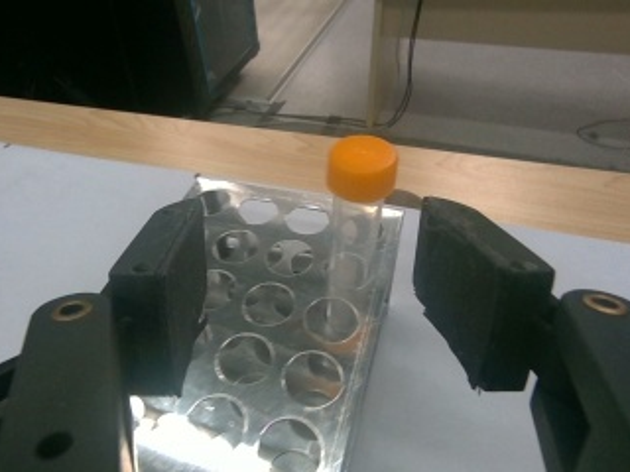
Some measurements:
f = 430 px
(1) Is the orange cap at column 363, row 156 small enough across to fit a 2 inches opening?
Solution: yes
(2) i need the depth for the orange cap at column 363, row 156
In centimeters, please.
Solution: 13 centimeters
